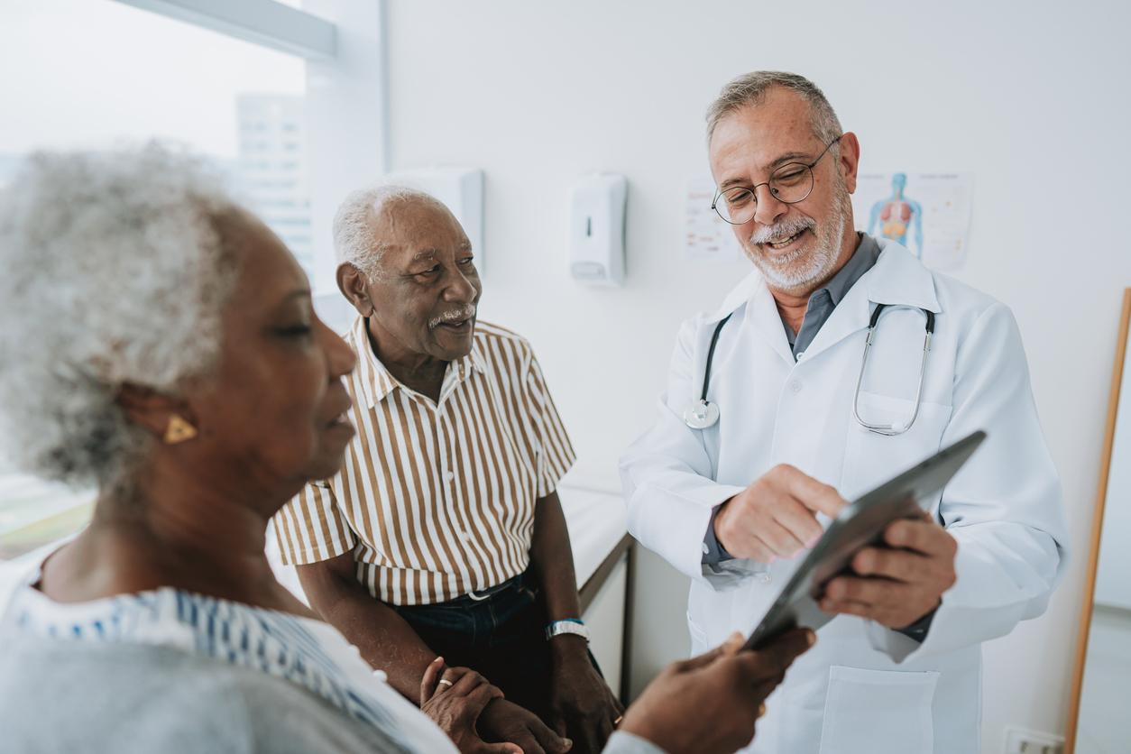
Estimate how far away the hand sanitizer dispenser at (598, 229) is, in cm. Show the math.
Edge pixels: (598, 175), (596, 285)
True size ≈ 32.2 cm
Size in pixels = sqrt((598 - 596)^2 + (285 - 175)^2) = 110 px
Focal length ≈ 720 px
Distance = focal length * true size / size in pixels = 720 * 32.2 / 110 = 210.8 cm
